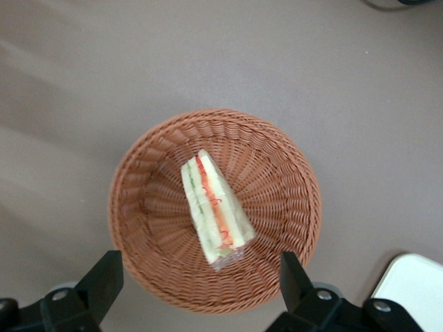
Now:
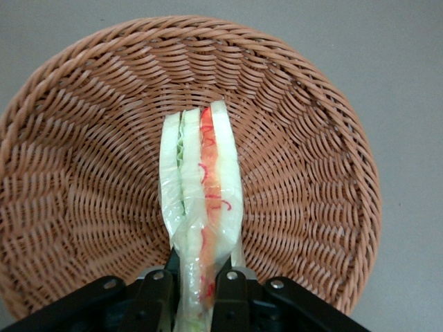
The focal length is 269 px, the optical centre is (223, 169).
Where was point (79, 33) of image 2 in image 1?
[120, 138]
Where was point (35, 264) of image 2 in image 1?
[148, 265]
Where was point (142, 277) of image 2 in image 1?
on the gripper
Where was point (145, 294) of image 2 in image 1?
on the gripper
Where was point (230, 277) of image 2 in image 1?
on the gripper
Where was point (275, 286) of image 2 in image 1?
on the gripper
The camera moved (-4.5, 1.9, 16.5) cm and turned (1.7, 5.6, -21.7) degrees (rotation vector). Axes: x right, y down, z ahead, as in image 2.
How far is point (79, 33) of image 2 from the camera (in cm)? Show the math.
Match in image 1: (120, 138)
Lens distortion: small
With the camera's turn undone = (120, 138) rotated by (-1.7, -5.6, 21.7) degrees = (108, 103)
Parallax in y = 103 - 33 = 70 px
Pixels from centre = 103 - 169 = -66 px
Depth = (focal length * move down - pixels from centre * move ahead) / parallax = (269 * 1.9 - (-66) * 16.5) / 70 = (511.1 - (-1089)) / 70 = 1600.1 / 70 = 22.9 cm
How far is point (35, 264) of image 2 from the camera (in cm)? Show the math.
Match in image 1: (148, 265)
Lens distortion: small
With the camera's turn undone = (148, 265) rotated by (-1.7, -5.6, 21.7) degrees = (85, 236)
Parallax in x = 85 - 35 = 50 px
Pixels from centre = 85 - 223 = -138 px
Depth = (focal length * move right - pixels from centre * move ahead) / parallax = (269 * (-4.5) - (-138) * 16.5) / 50 = (-1210.5 - (-2277)) / 50 = 1066.5 / 50 = 21.3 cm
